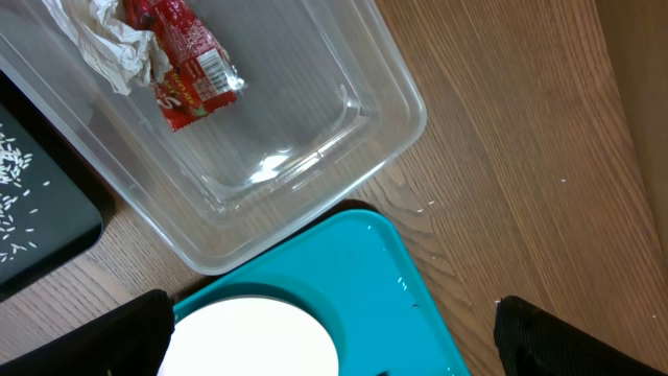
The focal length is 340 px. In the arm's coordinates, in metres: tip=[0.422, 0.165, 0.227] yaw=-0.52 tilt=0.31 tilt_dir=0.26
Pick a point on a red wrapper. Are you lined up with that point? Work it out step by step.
Red wrapper: pixel (198, 87)
Spot straight below the gripper: (279, 166)
Gap right in the picture ≈ -0.061 m
Gap up in the picture ≈ 0.069 m
Picture right, in the arm's axes = (cos(yaw), sin(yaw)) = (cos(-0.52), sin(-0.52)) = (0.868, -0.497)
Picture up, in the arm's axes = (-sin(yaw), cos(yaw)) = (0.497, 0.868)
Move = gap right * picture right + gap up * picture up = -0.061 * (0.868, -0.497) + 0.069 * (0.497, 0.868) = (-0.019, 0.090) m
Goal = tip + move = (0.422, 0.165) + (-0.019, 0.090) = (0.403, 0.255) m
Length of the move = sqrt((-0.019)^2 + 0.090^2) = 0.092 m
Lined up (within 0.02 m)? 0.092 >= 0.02, so no
